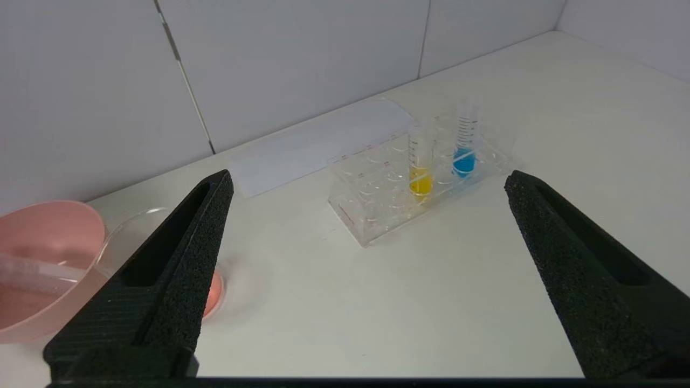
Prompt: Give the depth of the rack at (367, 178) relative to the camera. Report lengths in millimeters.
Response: Roughly 494 millimeters from the viewpoint.

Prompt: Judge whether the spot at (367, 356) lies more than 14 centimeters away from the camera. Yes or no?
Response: Yes

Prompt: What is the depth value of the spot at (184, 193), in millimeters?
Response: 486 millimeters or so.

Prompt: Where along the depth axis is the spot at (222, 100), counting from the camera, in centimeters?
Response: It's about 49.0 centimeters away.

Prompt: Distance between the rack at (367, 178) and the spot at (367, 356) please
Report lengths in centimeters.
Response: Close to 23.7 centimeters.

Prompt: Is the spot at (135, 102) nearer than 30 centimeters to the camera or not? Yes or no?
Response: No

